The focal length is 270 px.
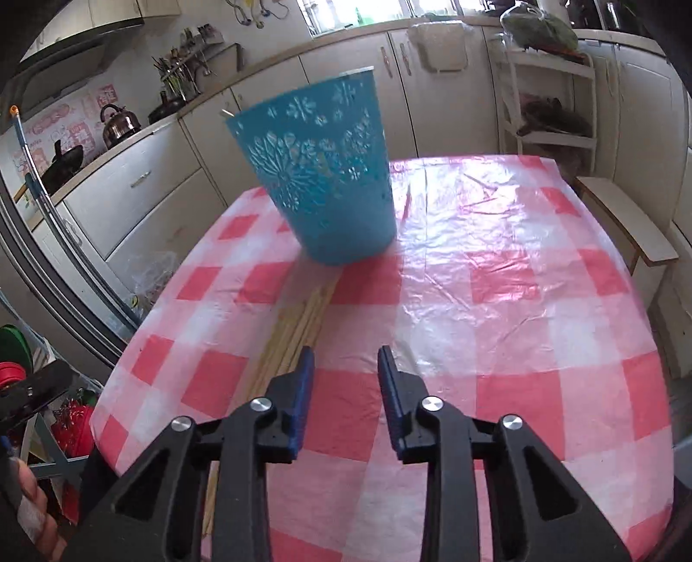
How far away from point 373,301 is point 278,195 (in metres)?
0.113

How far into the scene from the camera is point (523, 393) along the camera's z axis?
118 millimetres

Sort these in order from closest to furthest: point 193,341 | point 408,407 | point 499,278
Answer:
point 408,407 < point 499,278 < point 193,341

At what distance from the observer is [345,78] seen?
128 mm

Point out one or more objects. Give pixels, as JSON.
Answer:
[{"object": "white rack", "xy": [549, 73]}, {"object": "wooden stool", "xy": [626, 215]}]

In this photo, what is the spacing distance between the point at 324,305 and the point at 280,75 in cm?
113.3

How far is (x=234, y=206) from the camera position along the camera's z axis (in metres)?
0.419

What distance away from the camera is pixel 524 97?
0.612 m

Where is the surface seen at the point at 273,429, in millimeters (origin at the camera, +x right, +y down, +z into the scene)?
(-22, 43, 71)

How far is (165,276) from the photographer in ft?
2.545

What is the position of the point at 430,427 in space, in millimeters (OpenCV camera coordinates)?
(26, 43, 72)

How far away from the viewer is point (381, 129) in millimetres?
182

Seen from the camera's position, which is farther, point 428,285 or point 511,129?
point 511,129

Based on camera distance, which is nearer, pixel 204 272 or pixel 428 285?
pixel 428 285

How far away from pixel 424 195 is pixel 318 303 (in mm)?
181

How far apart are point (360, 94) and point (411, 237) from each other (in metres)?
0.139

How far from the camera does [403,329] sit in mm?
179

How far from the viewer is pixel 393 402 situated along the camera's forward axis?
0.280ft
